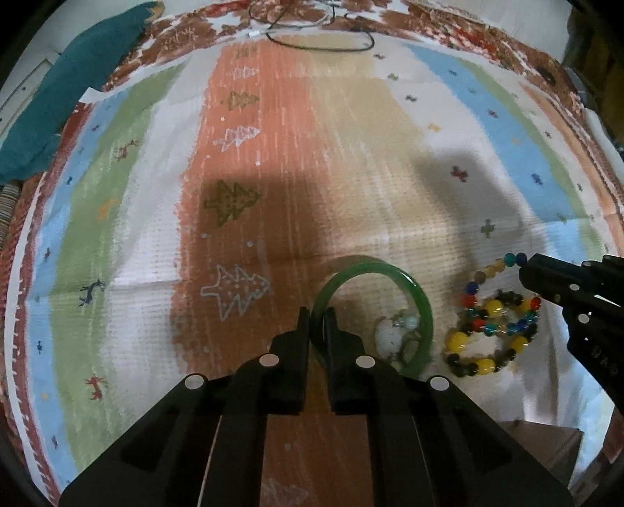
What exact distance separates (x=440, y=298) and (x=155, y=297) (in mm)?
189

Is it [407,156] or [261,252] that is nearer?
[261,252]

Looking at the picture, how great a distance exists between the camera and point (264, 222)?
155mm

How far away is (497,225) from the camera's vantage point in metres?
0.158

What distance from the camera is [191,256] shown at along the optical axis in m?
0.144

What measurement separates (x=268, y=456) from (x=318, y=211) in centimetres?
16.0

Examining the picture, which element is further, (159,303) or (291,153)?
(291,153)

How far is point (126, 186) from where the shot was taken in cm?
16.7

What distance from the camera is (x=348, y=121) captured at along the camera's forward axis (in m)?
0.192

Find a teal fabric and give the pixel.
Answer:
(78, 86)

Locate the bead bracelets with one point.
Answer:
(491, 335)

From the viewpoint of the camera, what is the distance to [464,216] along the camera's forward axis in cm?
15.9

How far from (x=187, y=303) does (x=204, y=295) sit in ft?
0.041

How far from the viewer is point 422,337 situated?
13.0 cm

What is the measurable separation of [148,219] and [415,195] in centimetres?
20.7

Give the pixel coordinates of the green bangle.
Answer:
(421, 300)

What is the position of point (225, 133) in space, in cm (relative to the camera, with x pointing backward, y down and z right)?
(-18.4, -11.2, -8.2)

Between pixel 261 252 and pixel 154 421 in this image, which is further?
pixel 261 252

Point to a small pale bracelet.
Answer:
(390,335)

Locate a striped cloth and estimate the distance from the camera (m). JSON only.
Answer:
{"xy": [273, 137], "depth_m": 0.183}

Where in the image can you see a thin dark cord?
[323,49]

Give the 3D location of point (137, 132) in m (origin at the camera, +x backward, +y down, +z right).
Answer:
(-0.194, -0.147, -0.210)

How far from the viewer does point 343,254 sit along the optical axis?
0.149m
